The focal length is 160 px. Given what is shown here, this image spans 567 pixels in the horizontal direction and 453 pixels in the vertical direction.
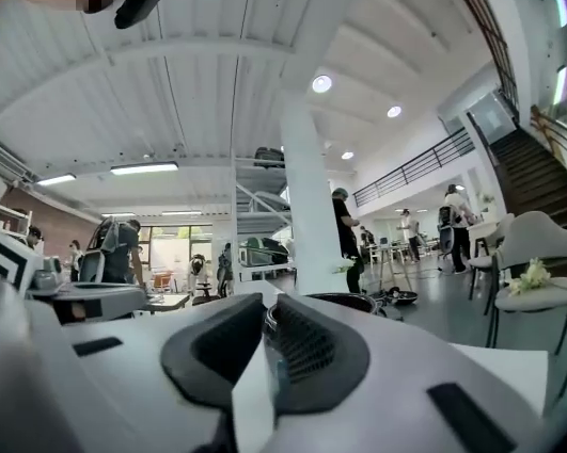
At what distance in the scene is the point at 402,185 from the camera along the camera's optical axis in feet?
18.163

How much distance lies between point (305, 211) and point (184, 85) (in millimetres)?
1877

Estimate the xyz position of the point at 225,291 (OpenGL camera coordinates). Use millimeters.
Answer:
(-952, -1106, -2525)

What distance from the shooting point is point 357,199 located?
772.8cm

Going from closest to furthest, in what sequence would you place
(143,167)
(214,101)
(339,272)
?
(339,272), (214,101), (143,167)

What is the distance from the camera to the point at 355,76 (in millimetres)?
3406

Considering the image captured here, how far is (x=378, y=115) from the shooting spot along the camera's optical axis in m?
5.036

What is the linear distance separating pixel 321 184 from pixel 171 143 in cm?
241.4

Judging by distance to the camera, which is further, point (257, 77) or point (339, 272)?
point (257, 77)

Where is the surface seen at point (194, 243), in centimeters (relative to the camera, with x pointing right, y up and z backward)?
(-289.0, -59.1, -484.5)

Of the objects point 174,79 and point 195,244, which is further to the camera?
point 195,244

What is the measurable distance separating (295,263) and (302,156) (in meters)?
0.840

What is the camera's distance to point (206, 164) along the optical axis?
2520 millimetres

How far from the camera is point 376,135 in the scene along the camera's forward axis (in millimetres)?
5961

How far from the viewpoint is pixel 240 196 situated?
1901mm

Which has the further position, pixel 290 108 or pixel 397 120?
pixel 397 120

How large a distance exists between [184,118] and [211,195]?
269.7cm

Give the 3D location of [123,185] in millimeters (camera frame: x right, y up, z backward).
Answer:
(-3814, 920, -2746)

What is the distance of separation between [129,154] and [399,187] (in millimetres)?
8195

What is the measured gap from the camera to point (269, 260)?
1233 mm

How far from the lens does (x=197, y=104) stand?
4.898ft

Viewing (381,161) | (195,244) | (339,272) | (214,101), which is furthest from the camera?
(381,161)

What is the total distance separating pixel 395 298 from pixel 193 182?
13.983 ft
